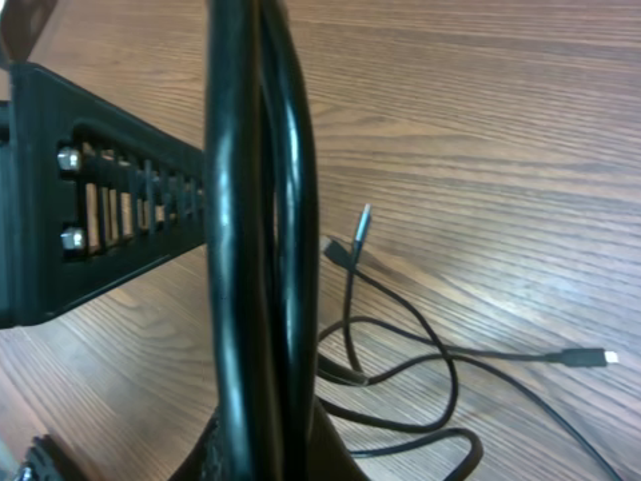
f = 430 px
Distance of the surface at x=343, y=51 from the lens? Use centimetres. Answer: 45.6 centimetres
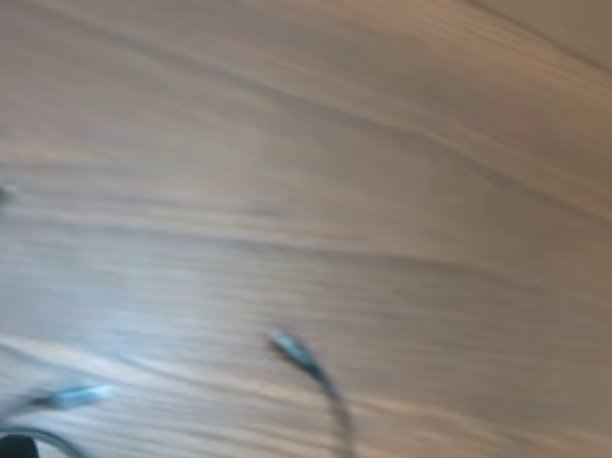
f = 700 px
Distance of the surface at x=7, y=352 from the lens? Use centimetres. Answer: 41.7 centimetres
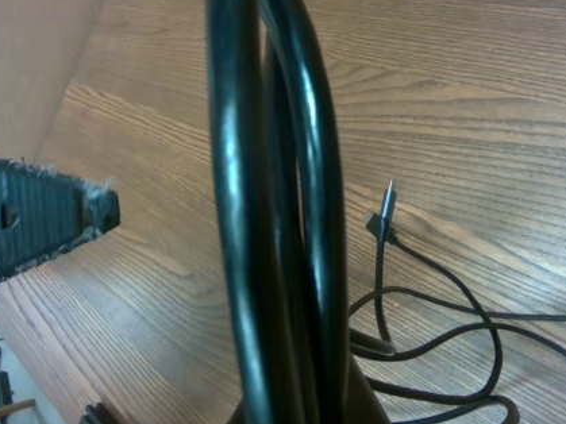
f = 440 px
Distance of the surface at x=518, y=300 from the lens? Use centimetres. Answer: 32.2 centimetres
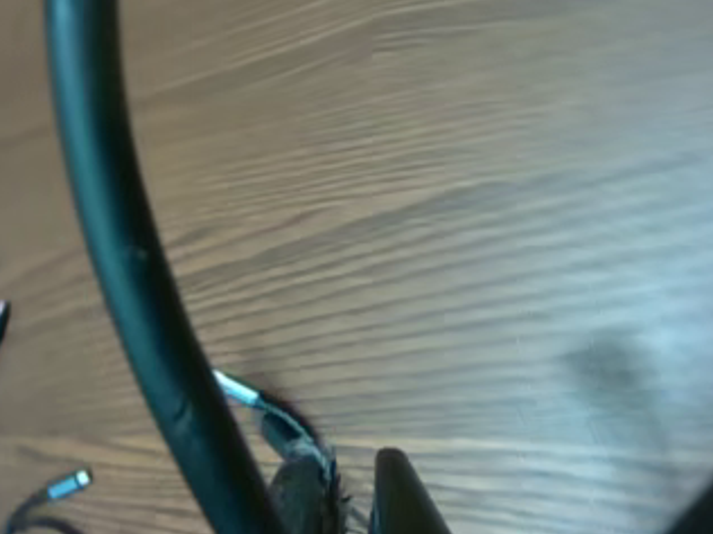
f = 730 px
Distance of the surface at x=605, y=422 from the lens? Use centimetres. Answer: 31.8 centimetres
